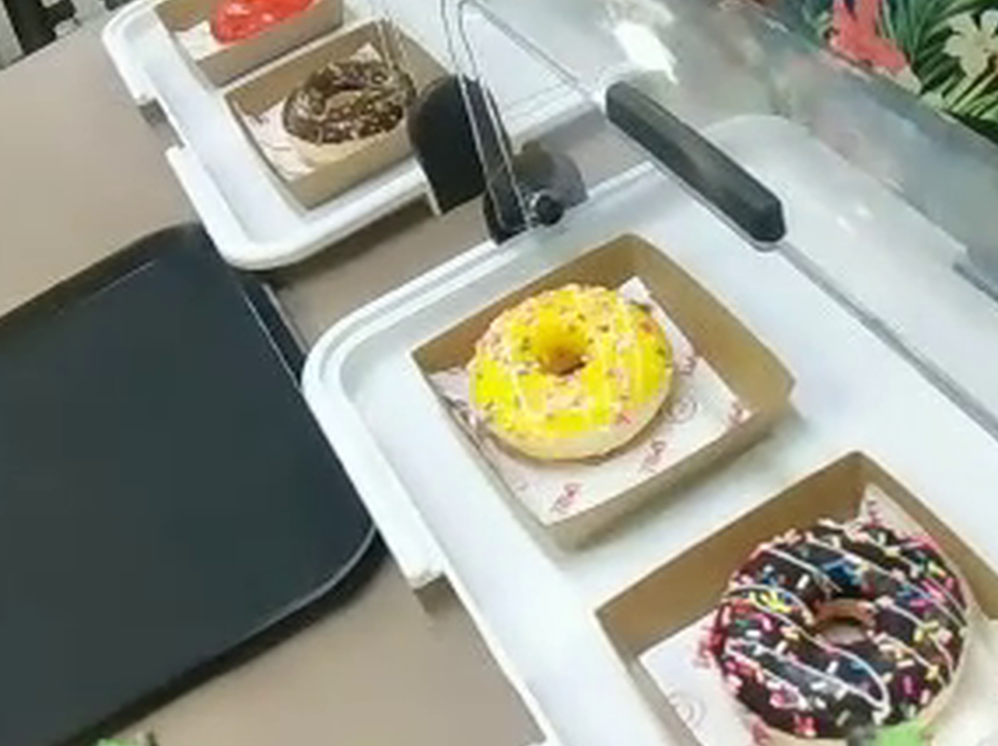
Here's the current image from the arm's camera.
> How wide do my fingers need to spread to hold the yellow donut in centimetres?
9.2 cm
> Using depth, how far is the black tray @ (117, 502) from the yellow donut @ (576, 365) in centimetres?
25.3 cm
